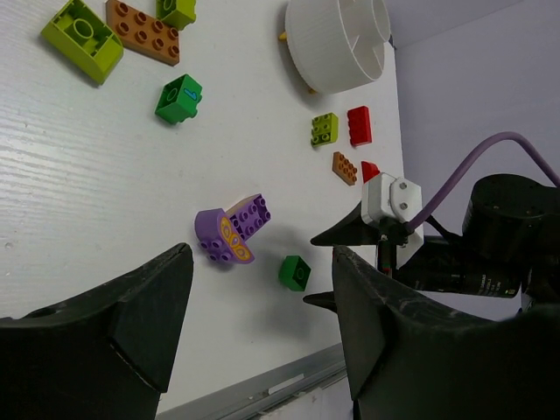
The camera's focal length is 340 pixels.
- Which of the yellow-green lego at pixel [74, 31] or the green brick at pixel [325, 124] would come nearer the other if slid rightward in the camera's view?
- The yellow-green lego.
- Which direction, left or right as seen in the image, should the green brick at pixel [325, 124] be nudged to get it farther from the yellow-green lego at pixel [74, 31]?
- Right.
- Suppose the gripper picks items starting from the bottom of the frame and working up. Which of the orange lego at pixel [143, 34] or the green brick at pixel [325, 124] does it pick first?
- The green brick.
- If you set aside whichever of the orange lego at pixel [143, 34] and the green brick at pixel [325, 124] is farther from the camera, is the green brick at pixel [325, 124] what remains?
- No.
- Which would a tape measure from the camera show a bigger reading for, the green brick at pixel [325, 124] or the orange lego at pixel [143, 34]?
- The green brick.
